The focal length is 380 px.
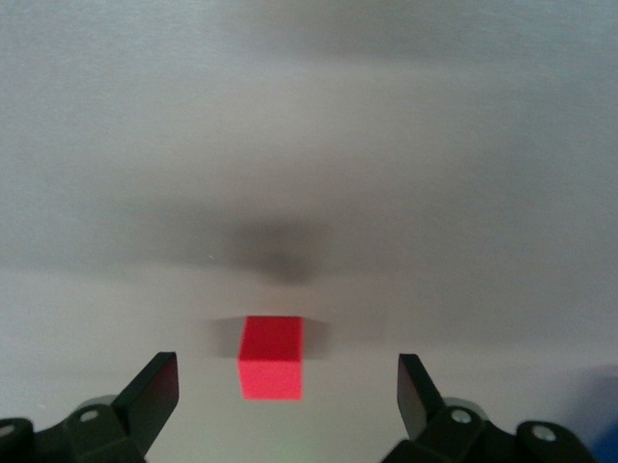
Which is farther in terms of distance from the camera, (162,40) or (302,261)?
(302,261)

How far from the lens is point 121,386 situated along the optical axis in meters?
0.262

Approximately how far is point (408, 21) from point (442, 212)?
0.287 ft

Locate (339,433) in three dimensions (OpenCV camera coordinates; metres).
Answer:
(0.021, 0.155, 0.290)

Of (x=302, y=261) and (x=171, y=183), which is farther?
(x=302, y=261)

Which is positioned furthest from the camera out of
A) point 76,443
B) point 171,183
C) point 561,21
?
point 171,183

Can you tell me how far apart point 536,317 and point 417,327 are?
0.070m

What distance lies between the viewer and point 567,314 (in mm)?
220

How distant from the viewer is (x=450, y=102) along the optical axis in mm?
156

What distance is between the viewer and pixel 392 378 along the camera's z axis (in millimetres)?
253

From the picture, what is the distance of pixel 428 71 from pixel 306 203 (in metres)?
0.078

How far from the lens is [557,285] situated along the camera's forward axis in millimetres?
208

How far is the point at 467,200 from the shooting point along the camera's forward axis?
0.181 meters

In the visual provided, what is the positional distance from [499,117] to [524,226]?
6.1 cm

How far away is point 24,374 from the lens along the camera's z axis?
256 mm

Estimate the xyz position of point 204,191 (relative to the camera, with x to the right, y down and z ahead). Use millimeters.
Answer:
(-52, -21, 181)

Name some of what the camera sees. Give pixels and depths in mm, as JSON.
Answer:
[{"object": "red cube", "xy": [272, 359], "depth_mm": 199}]

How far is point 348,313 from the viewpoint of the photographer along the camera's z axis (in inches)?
8.75
